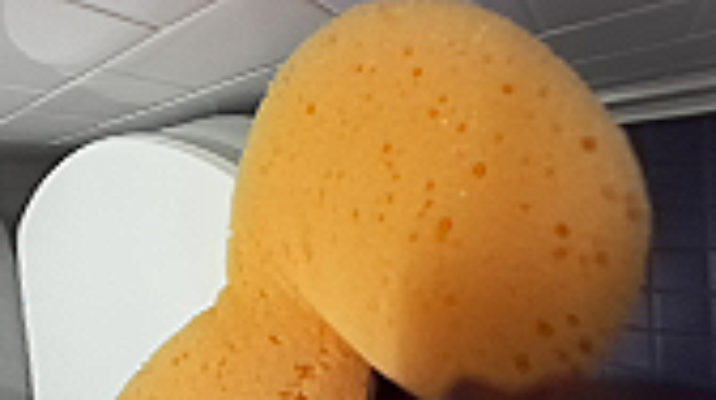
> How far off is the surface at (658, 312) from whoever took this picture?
18.0 in.
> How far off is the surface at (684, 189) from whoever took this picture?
17.3 in.
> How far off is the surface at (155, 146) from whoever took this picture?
10.9 in.
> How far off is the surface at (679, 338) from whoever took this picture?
17.7 in.
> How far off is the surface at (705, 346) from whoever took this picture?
17.2 in.
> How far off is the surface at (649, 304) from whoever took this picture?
18.2 in.
